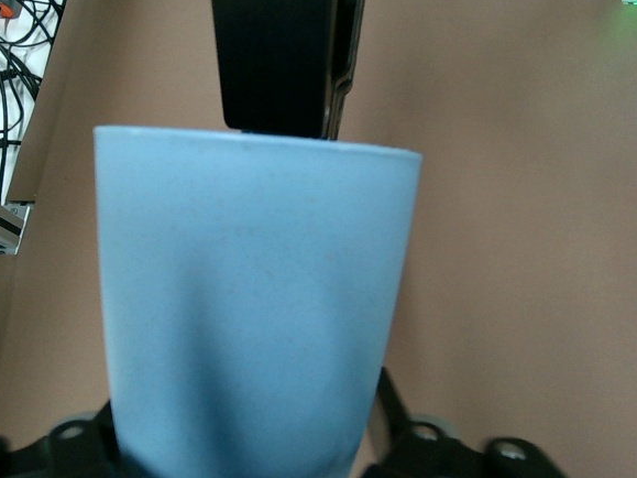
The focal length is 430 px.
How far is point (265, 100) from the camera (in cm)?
12.5
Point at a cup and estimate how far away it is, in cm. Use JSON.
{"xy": [253, 301], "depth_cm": 9.3}
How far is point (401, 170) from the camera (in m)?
0.095
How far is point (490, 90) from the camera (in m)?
0.612
